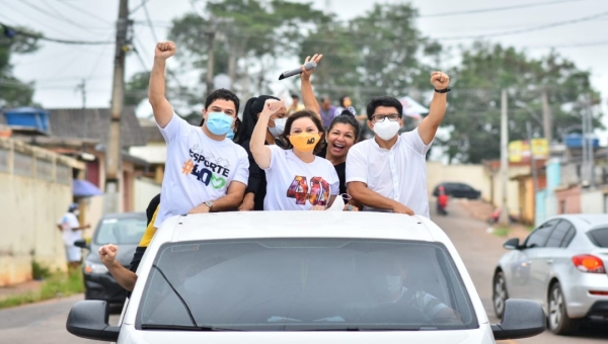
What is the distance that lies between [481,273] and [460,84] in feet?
154

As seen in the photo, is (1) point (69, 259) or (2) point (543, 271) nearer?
(2) point (543, 271)

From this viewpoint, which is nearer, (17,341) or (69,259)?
(17,341)

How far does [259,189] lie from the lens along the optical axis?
711 centimetres

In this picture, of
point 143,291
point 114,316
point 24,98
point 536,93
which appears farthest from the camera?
point 536,93

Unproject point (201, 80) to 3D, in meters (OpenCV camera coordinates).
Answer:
(-5.68, -5.07, 60.38)

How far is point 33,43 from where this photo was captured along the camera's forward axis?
2271 inches

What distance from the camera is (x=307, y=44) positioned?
59312 millimetres

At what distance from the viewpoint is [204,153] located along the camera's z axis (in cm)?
666

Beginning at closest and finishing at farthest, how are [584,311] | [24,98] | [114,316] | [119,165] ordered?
1. [584,311]
2. [114,316]
3. [119,165]
4. [24,98]

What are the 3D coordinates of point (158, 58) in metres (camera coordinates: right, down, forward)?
(-0.88, -0.69, 6.61)

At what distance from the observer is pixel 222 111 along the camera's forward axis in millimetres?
6781

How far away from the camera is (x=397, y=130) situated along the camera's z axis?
23.7 ft

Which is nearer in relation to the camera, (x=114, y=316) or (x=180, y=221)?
(x=180, y=221)

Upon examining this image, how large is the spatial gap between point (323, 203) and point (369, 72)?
60.2 metres

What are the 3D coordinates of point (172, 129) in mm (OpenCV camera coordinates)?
(-807, -265, 6723)

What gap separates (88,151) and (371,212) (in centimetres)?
3083

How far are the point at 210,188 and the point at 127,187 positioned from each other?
37.3 metres

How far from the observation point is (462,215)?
212 feet

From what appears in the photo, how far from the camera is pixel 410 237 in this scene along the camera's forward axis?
5.17m

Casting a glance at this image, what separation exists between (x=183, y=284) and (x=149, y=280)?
156mm

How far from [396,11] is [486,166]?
12.1 m

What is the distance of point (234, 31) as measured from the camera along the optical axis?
55.5 meters
